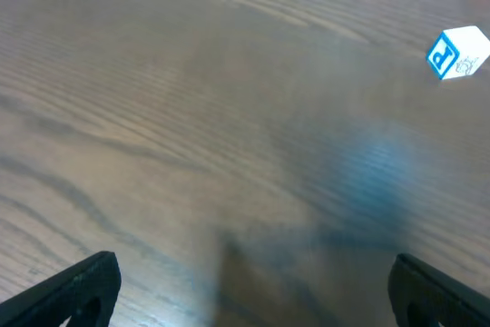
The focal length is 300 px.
Specify the displacement of the fingertips to the white block, resolved along the gripper's left-right, up-down and forward-back axes. In m, please.
right by 0.166 meters, then up by 0.052 meters, then forward by 0.176 meters

